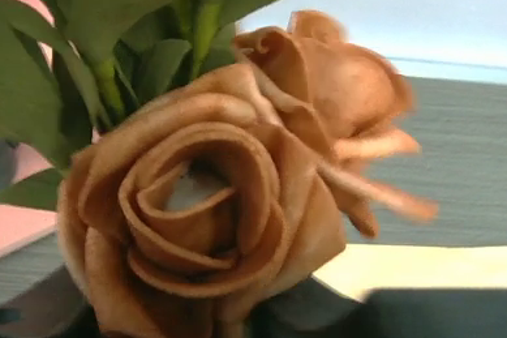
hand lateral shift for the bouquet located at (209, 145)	right by 0.6cm
